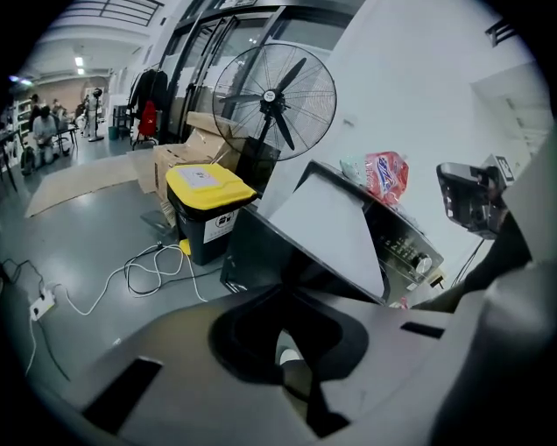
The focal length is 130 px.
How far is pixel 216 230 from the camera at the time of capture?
0.691 metres

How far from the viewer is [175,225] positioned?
0.801m

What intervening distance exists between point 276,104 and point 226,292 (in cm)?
122.2

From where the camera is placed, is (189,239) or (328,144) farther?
(328,144)

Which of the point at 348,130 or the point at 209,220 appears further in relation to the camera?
the point at 348,130

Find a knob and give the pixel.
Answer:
[422,262]

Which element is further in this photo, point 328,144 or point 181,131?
point 181,131

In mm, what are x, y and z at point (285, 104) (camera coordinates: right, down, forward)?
(44, -757, 673)

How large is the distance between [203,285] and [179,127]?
8.303 ft

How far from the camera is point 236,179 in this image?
0.745 meters

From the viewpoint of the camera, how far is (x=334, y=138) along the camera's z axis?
0.879 metres

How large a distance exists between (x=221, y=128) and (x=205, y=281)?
1234 millimetres

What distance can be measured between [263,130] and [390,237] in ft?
3.175

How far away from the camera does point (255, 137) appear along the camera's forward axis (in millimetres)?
1342

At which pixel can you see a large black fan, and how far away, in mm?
(273, 99), 584 mm

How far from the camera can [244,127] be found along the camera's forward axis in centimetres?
115.3

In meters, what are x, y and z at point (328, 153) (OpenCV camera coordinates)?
(0.401, -0.555, 0.942)

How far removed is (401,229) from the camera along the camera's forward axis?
29.0cm

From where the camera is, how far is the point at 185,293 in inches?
25.38
